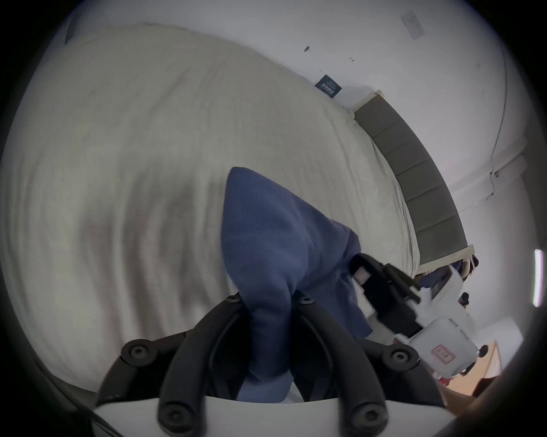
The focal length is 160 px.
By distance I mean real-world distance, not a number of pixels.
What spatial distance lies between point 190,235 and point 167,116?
0.530 feet

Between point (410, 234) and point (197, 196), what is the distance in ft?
2.773

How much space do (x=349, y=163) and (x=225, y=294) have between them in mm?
463

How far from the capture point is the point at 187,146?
0.159m

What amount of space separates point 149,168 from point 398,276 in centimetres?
31.3

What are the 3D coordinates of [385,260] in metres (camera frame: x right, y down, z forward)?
(0.321, 0.118, 0.385)

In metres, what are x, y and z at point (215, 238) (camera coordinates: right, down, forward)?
(-0.056, 0.019, 0.149)

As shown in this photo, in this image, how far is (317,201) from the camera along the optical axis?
26.9cm

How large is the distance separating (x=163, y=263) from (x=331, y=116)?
0.707 metres

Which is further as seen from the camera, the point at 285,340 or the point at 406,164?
the point at 406,164

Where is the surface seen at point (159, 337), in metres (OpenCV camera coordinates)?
(-0.093, 0.097, 0.087)

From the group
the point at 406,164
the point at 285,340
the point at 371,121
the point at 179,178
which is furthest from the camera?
the point at 371,121

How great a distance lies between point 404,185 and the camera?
2.189 feet

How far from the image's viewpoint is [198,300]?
120 millimetres

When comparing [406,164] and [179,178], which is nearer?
[179,178]

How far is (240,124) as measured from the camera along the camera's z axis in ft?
0.733

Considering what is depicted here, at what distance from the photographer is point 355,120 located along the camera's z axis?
0.936 meters

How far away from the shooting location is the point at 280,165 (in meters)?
0.243

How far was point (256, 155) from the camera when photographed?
220mm

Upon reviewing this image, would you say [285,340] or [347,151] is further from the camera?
[347,151]

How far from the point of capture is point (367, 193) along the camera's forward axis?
0.443m

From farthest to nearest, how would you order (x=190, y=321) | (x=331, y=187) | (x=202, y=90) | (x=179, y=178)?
(x=331, y=187) → (x=202, y=90) → (x=179, y=178) → (x=190, y=321)

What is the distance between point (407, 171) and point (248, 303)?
0.977 metres
